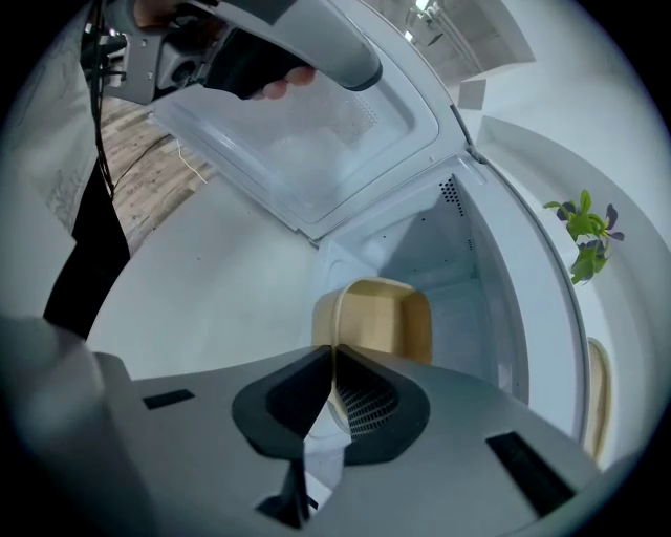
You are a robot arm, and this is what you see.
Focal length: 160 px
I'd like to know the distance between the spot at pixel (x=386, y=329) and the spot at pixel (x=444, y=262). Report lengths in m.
0.21 m

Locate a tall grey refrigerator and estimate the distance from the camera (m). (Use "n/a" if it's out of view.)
n/a

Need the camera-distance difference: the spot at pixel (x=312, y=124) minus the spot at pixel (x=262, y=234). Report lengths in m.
-0.08 m

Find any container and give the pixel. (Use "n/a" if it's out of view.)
(x=383, y=321)

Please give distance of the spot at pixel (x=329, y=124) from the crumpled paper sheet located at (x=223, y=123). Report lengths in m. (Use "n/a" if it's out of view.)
n/a

